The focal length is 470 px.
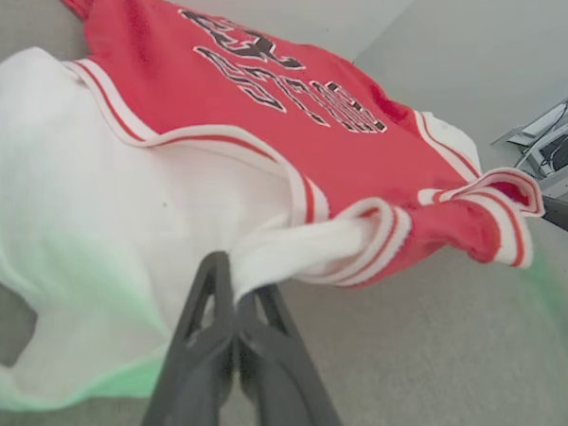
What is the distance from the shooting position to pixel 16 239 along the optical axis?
14.6 cm

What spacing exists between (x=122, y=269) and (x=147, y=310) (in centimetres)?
1.5

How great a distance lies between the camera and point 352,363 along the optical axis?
0.245 meters

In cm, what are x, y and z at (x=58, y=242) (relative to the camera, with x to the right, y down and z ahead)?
(-7.2, 1.0, 14.1)

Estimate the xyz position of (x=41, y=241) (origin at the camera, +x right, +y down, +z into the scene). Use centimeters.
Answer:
(-7.8, 0.9, 14.2)

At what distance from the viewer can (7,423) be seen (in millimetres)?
133

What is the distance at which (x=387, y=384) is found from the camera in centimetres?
25.2

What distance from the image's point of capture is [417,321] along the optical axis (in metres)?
0.293

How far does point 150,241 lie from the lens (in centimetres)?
15.4

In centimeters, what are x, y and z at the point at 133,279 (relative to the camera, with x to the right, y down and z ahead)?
(-4.7, 2.1, 14.0)

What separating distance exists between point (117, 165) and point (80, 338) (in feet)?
0.207

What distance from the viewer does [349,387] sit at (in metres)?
0.234

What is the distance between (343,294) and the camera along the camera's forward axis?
266mm

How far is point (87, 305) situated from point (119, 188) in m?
0.042

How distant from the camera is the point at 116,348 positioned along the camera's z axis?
0.451ft
